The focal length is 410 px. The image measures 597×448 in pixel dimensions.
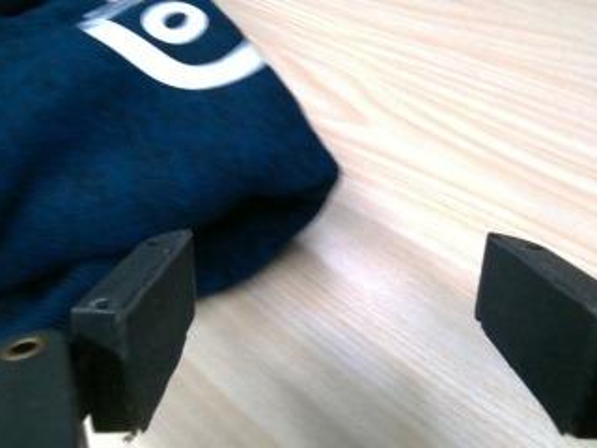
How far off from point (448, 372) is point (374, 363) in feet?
0.08

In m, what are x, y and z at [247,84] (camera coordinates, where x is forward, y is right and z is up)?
(0.138, -0.017, 0.047)

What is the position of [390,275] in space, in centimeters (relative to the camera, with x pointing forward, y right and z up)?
(15.0, 3.4, -1.9)

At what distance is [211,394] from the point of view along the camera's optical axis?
126mm

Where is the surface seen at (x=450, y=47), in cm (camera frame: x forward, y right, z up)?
(23.1, 8.7, 10.1)

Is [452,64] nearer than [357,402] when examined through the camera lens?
No

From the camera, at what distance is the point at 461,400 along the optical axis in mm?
125

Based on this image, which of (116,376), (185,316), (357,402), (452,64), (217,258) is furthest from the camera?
(452,64)

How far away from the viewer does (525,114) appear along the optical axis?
7.81 inches

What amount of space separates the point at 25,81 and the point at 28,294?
0.07 meters

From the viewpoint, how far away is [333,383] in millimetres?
128

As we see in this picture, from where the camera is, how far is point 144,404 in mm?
69

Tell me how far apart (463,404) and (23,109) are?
0.17m

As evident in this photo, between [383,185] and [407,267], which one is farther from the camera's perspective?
[383,185]

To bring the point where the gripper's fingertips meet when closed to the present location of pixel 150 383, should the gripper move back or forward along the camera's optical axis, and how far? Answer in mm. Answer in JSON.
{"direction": "back", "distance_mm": 42}

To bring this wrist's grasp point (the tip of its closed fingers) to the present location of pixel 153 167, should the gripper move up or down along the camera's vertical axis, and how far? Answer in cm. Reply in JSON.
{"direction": "up", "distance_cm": 2.4}

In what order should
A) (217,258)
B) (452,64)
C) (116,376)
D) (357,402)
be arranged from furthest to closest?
(452,64) → (217,258) → (357,402) → (116,376)

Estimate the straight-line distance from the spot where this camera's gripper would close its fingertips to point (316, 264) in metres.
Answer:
0.04

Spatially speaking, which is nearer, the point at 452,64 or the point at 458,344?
the point at 458,344

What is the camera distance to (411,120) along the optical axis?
197mm

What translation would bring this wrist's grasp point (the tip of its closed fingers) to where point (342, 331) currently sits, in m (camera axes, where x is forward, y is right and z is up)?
(0.026, 0.007, -0.030)

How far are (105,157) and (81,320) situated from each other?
0.268 feet

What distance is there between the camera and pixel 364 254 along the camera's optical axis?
0.15 m

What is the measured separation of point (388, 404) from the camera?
4.91 inches

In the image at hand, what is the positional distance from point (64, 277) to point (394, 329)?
10.6 centimetres

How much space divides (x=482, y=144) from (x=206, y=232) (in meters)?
0.13

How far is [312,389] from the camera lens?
0.13m
